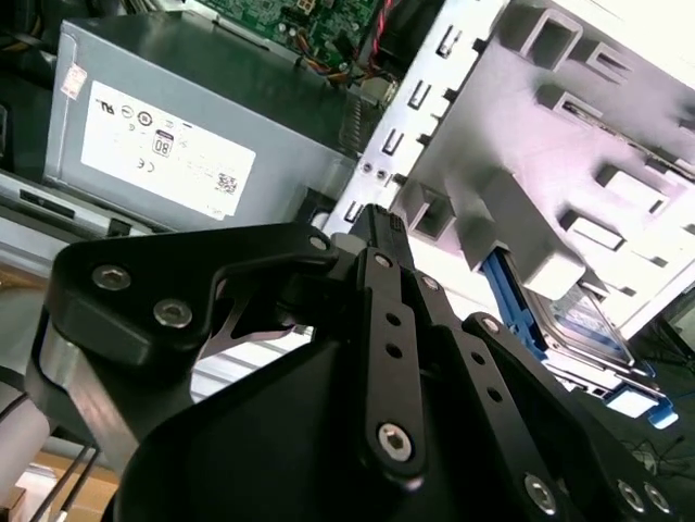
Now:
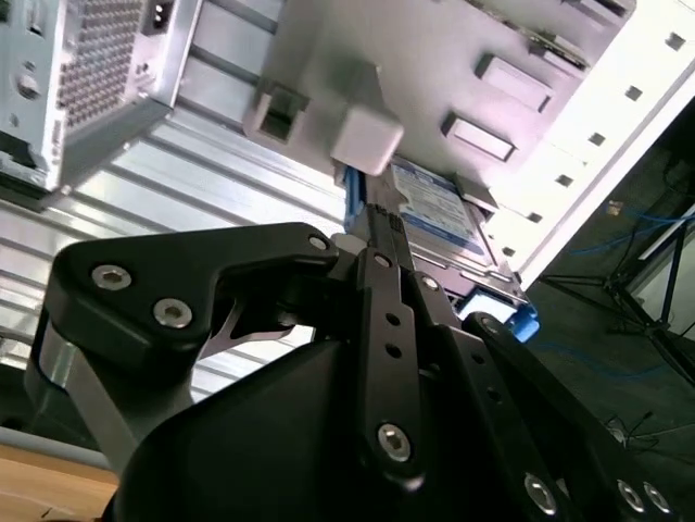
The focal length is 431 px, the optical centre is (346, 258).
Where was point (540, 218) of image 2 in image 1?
[634, 292]
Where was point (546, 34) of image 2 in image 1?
[664, 152]
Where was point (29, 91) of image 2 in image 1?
hidden
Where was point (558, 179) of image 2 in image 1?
[653, 260]
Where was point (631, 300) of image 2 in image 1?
[670, 331]
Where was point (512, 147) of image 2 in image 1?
[621, 239]
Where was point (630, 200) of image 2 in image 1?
hidden
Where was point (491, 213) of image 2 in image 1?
[603, 297]
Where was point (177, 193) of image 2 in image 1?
hidden
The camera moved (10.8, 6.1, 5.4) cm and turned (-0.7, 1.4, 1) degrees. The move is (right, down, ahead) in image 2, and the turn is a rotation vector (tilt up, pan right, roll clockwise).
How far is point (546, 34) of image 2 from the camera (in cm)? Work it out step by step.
In image 1: (664, 152)
Lens distortion: small
With the camera's turn undone = (664, 152) rotated by (0.7, -1.4, -1) degrees = (647, 143)
Parallax in y = 143 − 34 = 109 px
Pixels from centre = 143 − 258 = -115 px
Depth = (focal length × move down − pixels from centre × move ahead) / parallax = (431 × 6.1 − (-115) × 5.4) / 109 = (2629.1 − (-621)) / 109 = 3250.1 / 109 = 29.8 cm
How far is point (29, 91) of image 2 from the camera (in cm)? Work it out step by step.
In image 1: hidden, so can't triangulate
Depth ≈ 16.5 cm
